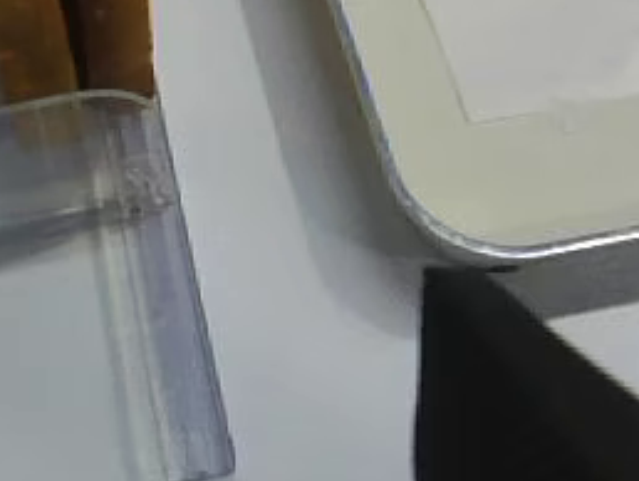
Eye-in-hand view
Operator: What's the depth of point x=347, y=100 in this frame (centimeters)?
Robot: 35.0cm
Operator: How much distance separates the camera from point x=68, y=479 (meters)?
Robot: 0.300m
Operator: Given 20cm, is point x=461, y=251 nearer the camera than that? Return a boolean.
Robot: false
